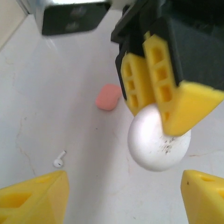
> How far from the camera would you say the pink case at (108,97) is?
37.5 centimeters
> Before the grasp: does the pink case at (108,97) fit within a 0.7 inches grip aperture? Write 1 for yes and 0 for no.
0
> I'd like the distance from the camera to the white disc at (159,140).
11.6 centimeters
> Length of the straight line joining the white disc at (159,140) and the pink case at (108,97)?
26.7 centimeters
